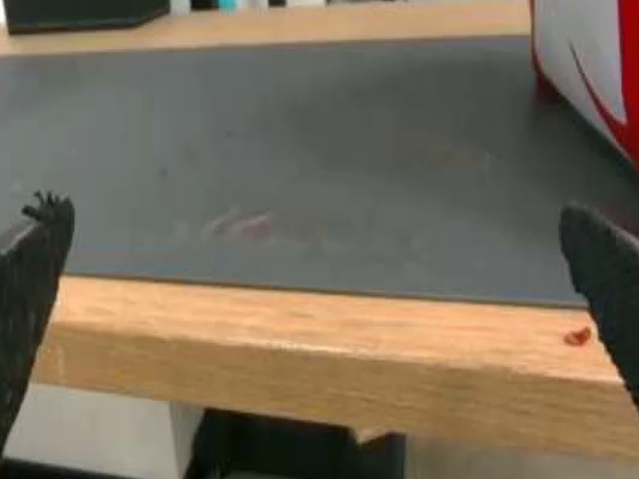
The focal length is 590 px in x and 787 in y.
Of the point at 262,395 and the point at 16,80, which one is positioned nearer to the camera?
the point at 262,395

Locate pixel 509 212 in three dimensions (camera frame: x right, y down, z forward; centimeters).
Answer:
(8.6, -1.0, 27.9)

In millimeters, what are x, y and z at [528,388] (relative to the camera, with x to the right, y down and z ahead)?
(68, 36, 200)

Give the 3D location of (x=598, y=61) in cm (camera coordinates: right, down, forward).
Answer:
(10.9, -5.3, 23.9)

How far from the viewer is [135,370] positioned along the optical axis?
229 millimetres

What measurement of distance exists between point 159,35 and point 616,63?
59.7 cm

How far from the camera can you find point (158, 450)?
1172 millimetres

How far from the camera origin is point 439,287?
23.4 centimetres

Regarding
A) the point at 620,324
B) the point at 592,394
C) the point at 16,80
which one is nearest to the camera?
the point at 620,324

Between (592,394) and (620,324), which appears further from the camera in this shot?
(592,394)

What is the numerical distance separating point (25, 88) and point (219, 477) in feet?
2.942

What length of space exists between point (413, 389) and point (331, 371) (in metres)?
0.029

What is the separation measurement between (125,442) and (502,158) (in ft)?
3.431

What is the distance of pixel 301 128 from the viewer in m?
0.391

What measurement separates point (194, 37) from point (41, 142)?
0.309 metres

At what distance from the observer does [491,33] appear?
0.589 m

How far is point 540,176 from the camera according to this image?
308mm

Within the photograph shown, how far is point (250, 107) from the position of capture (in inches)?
17.03

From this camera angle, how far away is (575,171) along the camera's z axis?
308mm

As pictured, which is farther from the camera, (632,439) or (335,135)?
(335,135)

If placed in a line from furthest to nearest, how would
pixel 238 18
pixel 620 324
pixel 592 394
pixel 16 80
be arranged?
pixel 238 18
pixel 16 80
pixel 592 394
pixel 620 324

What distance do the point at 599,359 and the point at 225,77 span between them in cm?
38.0

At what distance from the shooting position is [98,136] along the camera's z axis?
1.325 ft
